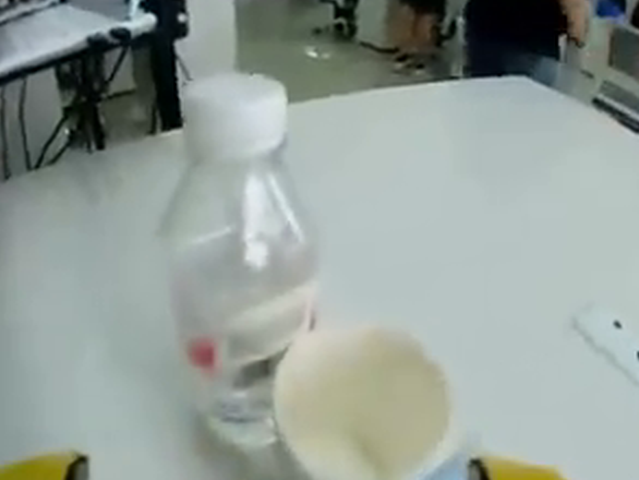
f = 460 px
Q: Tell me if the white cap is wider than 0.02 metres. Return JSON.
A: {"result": true}
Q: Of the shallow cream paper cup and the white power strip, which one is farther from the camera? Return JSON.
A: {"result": "white power strip"}
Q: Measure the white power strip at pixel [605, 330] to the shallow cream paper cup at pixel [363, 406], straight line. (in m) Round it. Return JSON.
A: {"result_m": 0.25}
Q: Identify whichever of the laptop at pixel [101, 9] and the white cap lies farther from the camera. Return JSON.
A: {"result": "laptop"}
